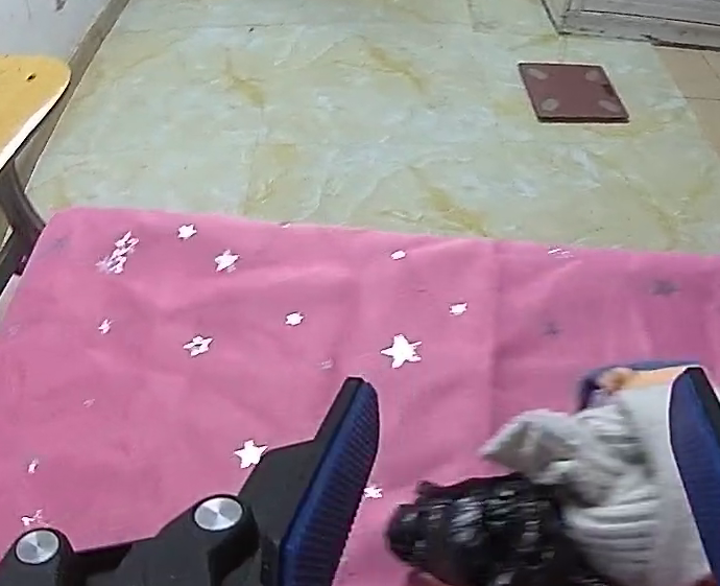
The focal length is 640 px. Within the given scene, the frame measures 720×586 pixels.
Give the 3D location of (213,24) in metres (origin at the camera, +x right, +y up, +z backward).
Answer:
(-0.492, 0.806, -1.846)

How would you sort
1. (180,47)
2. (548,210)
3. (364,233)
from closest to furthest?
(364,233) < (548,210) < (180,47)

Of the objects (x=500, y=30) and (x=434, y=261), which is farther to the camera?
(x=500, y=30)

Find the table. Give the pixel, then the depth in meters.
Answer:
[182,384], 0.252 meters

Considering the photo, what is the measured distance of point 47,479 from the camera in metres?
0.226

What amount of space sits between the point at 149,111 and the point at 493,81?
3.050 ft

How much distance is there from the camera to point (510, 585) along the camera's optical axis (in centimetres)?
15.7

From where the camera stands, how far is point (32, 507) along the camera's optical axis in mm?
219

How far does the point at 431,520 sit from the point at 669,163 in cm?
151.0

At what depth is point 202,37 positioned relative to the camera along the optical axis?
5.920ft

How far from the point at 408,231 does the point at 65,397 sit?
3.637 ft

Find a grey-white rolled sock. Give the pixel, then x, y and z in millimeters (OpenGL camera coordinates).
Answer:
(620, 481), at (70, -54, -164)

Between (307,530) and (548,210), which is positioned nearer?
(307,530)

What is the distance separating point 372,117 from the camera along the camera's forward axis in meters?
1.548

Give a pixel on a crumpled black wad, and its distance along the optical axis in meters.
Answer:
(479, 532), 0.169 meters

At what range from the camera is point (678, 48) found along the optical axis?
5.848 feet

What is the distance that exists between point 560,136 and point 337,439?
1540 mm

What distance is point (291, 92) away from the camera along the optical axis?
1.624 m

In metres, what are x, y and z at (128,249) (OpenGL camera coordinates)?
(-0.112, 0.018, -0.293)

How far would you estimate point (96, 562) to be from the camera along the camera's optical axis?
8.1 centimetres
